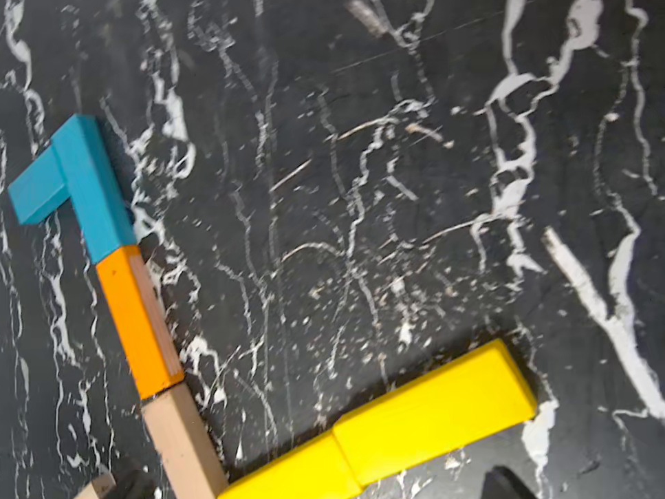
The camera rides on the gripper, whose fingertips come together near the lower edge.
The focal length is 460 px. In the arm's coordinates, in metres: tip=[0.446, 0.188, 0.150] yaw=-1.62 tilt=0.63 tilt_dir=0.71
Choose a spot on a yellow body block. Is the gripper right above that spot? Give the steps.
Yellow body block: pixel (470, 400)
Going straight down, the gripper lands at: (452, 337)
Error right in the picture ≈ 0.011 m
Error up in the picture ≈ -0.021 m
Picture right, in the arm's axes = (cos(yaw), sin(yaw)) = (cos(-1.62), sin(-1.62)) = (-0.049, -0.999)
Picture up, in the arm's axes = (-sin(yaw), cos(yaw)) = (0.999, -0.049)
Move = error right × picture right + error up × picture up = 0.011 × (-0.049, -0.999) + (-0.021) × (0.999, -0.049) = (-0.022, -0.010) m
Target = tip + move = (0.446, 0.188) + (-0.022, -0.010) = (0.424, 0.178) m
Length of the move = √((-0.022)² + (-0.010)²) = 0.024 m
Lined up (within 0.02 m)? 0.024 ≥ 0.02, so no
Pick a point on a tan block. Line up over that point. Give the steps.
Tan block: pixel (176, 426)
Going straight down, the gripper lands at: (452, 337)
Error right in the picture ≈ -0.160 m
Error up in the picture ≈ -0.066 m
Picture right, in the arm's axes = (cos(yaw), sin(yaw)) = (cos(-1.62), sin(-1.62)) = (-0.049, -0.999)
Picture up, in the arm's axes = (-sin(yaw), cos(yaw)) = (0.999, -0.049)
Move = error right × picture right + error up × picture up = -0.160 × (-0.049, -0.999) + (-0.066) × (0.999, -0.049) = (-0.058, 0.163) m
Target = tip + move = (0.446, 0.188) + (-0.058, 0.163) = (0.388, 0.351) m
Length of the move = √((-0.058)² + 0.163²) = 0.173 m
Lined up already (within 0.02 m)? 0.173 ≥ 0.02, so no
